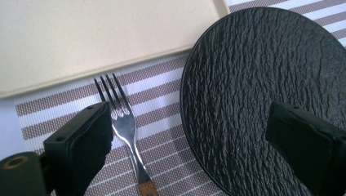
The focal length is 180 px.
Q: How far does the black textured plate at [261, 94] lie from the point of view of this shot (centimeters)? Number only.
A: 19.3
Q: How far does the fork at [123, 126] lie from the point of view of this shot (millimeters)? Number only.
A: 172
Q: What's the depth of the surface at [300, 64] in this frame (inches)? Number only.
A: 8.0
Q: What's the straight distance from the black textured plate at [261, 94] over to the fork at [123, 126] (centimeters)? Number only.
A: 15.0
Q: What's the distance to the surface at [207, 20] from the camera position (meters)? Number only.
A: 0.207
